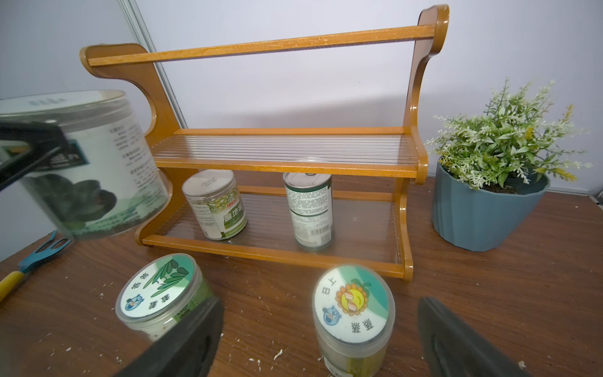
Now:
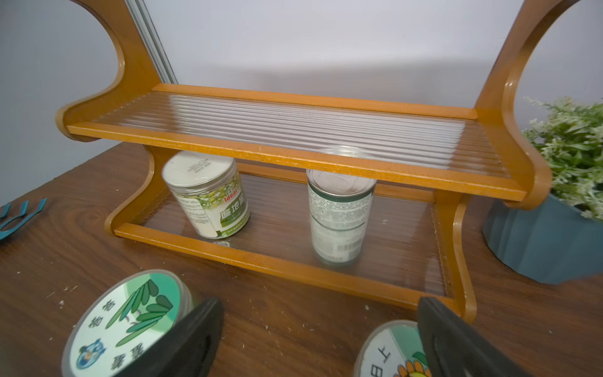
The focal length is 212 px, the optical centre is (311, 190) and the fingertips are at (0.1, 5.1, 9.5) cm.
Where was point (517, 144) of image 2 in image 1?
[415, 143]
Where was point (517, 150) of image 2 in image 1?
[414, 147]
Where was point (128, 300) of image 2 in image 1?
[157, 272]
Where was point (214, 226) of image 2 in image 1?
[219, 228]
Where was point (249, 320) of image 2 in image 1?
[246, 294]
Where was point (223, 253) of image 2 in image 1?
[226, 248]
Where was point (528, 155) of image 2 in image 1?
[417, 149]
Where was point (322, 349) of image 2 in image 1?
[301, 308]
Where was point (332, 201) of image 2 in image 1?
[300, 192]
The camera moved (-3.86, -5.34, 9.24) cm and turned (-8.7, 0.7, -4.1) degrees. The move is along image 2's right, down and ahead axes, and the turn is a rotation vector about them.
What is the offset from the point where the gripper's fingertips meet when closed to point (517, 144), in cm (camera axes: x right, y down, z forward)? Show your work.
Match in image 1: (415, 143)
Lens distortion: small
Corrected for the turn = (415, 143) rotated by (8.7, -0.7, 4.1) degrees = (421, 116)
Disparity in x = 421 - 517 = -96 px
Pixels from centre = 421 - 311 = 110 px
Depth = (focal length · move right - pixels from centre · move ahead) / disparity = (212 · (-3.86) - 110 · 9.24) / (-96) = (-818.32 - 1016.4) / (-96) = -1834.72 / (-96) = 19.1 cm
Right of the camera ≈ 18.7 cm
Down from the camera ≈ -3.9 cm
Offset = (right, down, depth) - fingertips = (18.7, -3.9, 19.1) - (0.1, 5.1, 9.5) = (18.6, -9.0, 9.6) cm
Would the fingertips close on that exact spot? no
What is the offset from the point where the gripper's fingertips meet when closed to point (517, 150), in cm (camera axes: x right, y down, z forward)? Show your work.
Match in image 1: (414, 147)
Lens distortion: small
Corrected for the turn = (414, 147) rotated by (8.7, -0.7, 4.1) degrees = (419, 120)
Disparity in x = 419 - 517 = -98 px
Pixels from centre = 419 - 311 = 108 px
Depth = (focal length · move right - pixels from centre · move ahead) / disparity = (212 · (-3.86) - 108 · 9.24) / (-98) = (-818.32 - 997.92) / (-98) = -1816.24 / (-98) = 18.5 cm
Right of the camera ≈ 18.1 cm
Down from the camera ≈ -3.3 cm
Offset = (right, down, depth) - fingertips = (18.1, -3.3, 18.5) - (0.1, 5.1, 9.5) = (18.0, -8.4, 9.0) cm
Would the fingertips close on that exact spot? no
